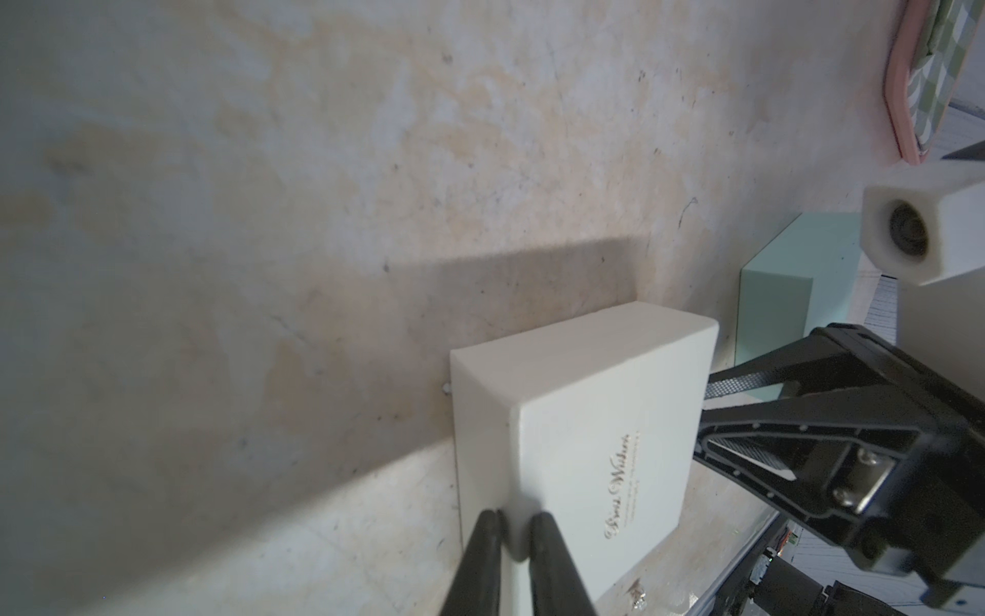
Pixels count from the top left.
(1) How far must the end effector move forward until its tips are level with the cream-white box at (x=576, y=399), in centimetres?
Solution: 0.8 centimetres
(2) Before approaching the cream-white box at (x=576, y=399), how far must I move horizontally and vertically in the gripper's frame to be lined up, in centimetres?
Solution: right: 1.8 centimetres and up: 3.3 centimetres
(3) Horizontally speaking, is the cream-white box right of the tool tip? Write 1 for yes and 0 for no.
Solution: 1
